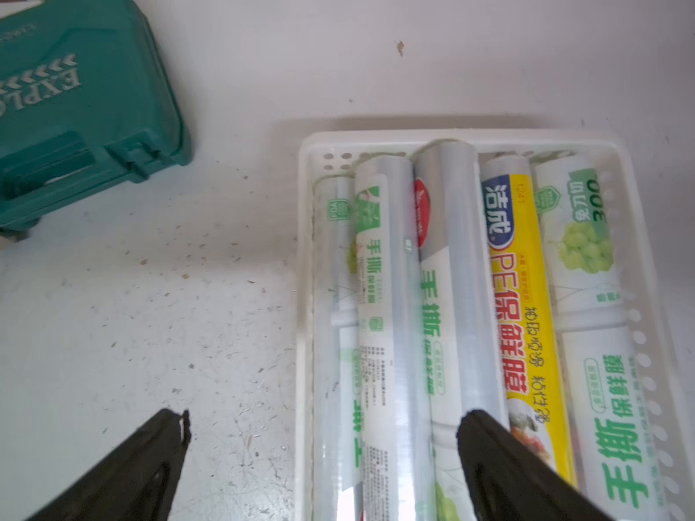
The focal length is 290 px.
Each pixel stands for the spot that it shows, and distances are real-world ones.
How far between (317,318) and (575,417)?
0.609ft

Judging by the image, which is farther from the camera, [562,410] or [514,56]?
[514,56]

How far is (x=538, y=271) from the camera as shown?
0.222 m

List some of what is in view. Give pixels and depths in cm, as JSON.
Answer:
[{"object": "yellow roll", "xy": [525, 316], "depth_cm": 21.3}, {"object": "green tool case", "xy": [19, 135], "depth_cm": 23.2}]

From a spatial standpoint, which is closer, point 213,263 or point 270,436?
point 270,436

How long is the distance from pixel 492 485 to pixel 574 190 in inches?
8.72

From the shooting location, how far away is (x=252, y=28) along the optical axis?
1.112ft

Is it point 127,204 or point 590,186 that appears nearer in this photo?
point 590,186

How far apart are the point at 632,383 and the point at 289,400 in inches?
9.75

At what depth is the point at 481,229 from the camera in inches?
8.40

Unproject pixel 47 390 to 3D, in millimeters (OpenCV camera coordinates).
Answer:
(-276, 112, 244)

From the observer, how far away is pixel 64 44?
0.824 ft

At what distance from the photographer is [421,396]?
199 mm

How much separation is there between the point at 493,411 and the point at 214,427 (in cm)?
22.5

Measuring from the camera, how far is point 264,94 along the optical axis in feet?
1.052

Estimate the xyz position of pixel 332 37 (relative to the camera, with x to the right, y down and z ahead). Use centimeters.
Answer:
(-2.0, -24.8, 34.3)

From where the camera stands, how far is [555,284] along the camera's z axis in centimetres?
22.3

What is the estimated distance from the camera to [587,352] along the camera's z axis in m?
0.210
